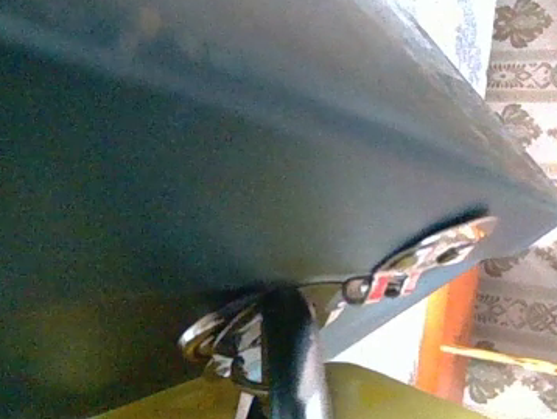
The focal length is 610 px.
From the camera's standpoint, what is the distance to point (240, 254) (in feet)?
0.229

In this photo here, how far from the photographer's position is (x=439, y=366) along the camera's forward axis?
0.594 m

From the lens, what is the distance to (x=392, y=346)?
48.0 cm

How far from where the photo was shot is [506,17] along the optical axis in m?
0.752

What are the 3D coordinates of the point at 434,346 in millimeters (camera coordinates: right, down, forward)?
(146, 127, 574)

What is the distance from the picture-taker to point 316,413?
0.068 m

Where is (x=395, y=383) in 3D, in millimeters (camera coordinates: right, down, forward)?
(16, 24, 84)

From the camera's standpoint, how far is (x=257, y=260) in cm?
7.3

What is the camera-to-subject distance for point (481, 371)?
26.48 inches

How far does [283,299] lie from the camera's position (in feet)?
0.267

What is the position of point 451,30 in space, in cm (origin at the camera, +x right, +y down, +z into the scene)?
(15.9, -16.4, 54.7)

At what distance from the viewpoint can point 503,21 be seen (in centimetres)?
75.3
